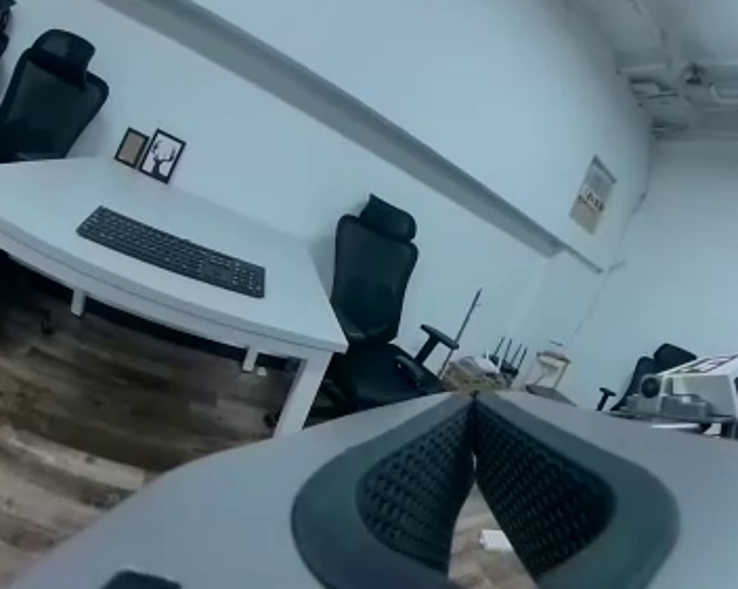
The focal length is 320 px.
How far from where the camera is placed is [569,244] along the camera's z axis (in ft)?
7.044

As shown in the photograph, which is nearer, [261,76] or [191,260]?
[191,260]

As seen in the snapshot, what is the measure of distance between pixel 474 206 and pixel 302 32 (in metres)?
1.403

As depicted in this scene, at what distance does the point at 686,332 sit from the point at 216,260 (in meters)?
3.026

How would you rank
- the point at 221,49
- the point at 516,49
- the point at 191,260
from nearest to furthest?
the point at 191,260
the point at 221,49
the point at 516,49

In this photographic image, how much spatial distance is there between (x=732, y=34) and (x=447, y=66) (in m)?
2.069

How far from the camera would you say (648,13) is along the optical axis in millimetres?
1044

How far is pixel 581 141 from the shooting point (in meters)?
1.840

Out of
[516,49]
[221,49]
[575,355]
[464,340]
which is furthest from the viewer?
[575,355]

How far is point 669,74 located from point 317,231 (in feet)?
9.651

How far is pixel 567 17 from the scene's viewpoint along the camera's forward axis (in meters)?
1.422

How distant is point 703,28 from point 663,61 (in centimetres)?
46.6

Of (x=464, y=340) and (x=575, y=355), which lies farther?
(x=575, y=355)

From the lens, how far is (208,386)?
1.525 m

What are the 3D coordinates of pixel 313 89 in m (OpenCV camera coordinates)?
(-0.332, -1.000, 1.437)

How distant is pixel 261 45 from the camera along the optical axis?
1.191 m

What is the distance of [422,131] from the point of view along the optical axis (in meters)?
1.506

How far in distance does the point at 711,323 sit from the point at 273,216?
3160mm

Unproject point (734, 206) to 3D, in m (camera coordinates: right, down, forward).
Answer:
(2.996, -0.667, 1.421)

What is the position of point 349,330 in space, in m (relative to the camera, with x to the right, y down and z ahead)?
(-0.073, 0.128, 1.183)

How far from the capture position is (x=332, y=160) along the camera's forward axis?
1.596 metres

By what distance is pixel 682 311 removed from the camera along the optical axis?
1769 mm

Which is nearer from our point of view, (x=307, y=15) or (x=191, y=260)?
(x=191, y=260)
